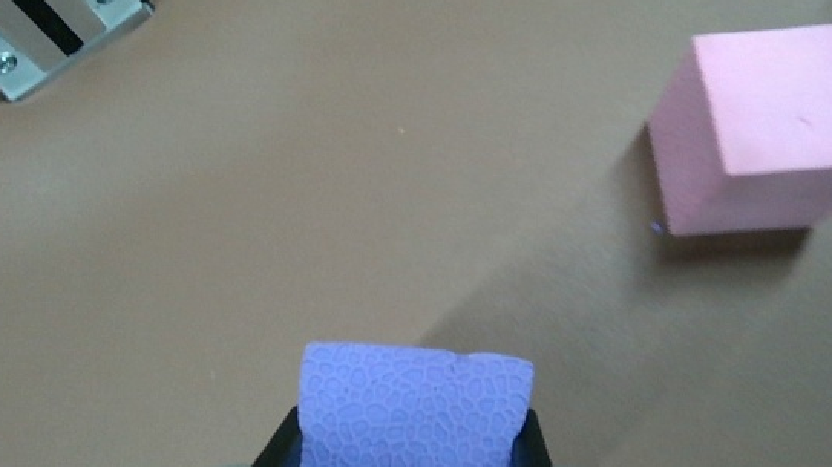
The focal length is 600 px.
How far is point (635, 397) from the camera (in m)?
0.231
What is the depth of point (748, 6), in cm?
29.7
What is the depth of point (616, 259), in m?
0.252
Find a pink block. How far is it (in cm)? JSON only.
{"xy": [773, 126], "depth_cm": 20.6}
